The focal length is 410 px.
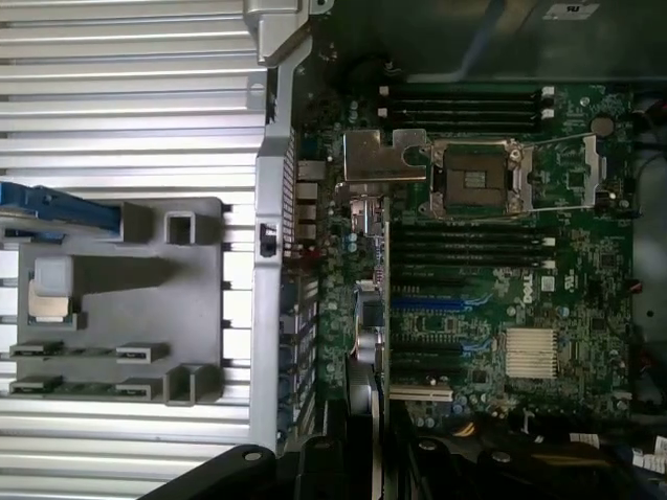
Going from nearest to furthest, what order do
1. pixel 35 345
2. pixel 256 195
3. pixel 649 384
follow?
pixel 256 195
pixel 649 384
pixel 35 345

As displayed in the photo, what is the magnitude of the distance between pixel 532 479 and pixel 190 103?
0.440 m

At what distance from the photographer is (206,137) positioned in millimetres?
426

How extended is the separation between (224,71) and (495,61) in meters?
0.263

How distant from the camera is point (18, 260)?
16.84 inches

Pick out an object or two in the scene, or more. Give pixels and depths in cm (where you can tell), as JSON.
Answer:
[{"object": "gpu", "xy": [369, 314]}, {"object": "processor socket", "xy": [474, 177], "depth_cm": 38.1}]

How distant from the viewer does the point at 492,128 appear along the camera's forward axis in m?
0.381

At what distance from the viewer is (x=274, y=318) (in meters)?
0.239

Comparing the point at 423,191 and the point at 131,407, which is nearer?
the point at 423,191

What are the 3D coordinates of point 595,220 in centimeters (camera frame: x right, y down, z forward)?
(23.8, -2.7, 37.2)

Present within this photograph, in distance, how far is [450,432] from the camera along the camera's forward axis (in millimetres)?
372

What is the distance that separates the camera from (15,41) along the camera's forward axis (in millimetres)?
447

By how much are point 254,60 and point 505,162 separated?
26.9cm

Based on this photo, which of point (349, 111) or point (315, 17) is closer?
point (315, 17)

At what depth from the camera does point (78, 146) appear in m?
0.437

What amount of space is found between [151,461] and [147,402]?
6.1 centimetres

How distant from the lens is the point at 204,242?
398 mm

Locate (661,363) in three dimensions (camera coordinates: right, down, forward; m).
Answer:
(0.290, 0.101, 0.360)
